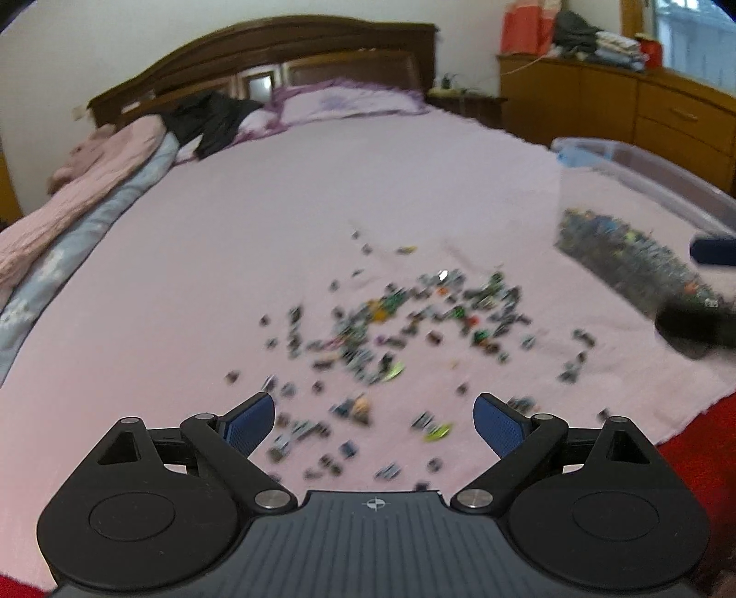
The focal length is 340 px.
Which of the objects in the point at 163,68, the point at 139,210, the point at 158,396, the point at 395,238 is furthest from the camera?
the point at 163,68

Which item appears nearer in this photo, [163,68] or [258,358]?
[258,358]

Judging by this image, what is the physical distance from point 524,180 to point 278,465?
0.66 meters

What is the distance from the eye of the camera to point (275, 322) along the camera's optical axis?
325 millimetres

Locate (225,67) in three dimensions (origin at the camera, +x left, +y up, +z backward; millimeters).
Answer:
(854, 1392, -1425)

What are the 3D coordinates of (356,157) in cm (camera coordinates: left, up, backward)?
(5.1, 38.3, -77.9)

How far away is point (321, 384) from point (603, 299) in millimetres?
303

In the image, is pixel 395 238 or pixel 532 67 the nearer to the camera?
pixel 395 238

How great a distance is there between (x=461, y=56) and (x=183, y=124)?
1710mm

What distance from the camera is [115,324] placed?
1.158 feet

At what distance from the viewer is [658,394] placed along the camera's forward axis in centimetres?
21.8

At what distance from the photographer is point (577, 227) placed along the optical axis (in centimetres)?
35.6

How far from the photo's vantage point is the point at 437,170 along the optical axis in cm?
65.4

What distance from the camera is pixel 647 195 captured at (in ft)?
0.79

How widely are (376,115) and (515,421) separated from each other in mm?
1582

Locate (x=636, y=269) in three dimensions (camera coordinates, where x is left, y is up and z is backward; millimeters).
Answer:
(-275, 48, -287)

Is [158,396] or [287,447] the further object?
[158,396]

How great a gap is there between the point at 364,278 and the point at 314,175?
42.9 cm

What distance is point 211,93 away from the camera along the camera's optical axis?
1261 millimetres

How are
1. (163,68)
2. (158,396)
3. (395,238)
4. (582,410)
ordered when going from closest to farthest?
(582,410)
(158,396)
(395,238)
(163,68)

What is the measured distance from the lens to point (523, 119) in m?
1.76

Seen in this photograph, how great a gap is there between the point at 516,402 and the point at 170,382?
296mm

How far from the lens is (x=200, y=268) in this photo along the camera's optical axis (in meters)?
0.43
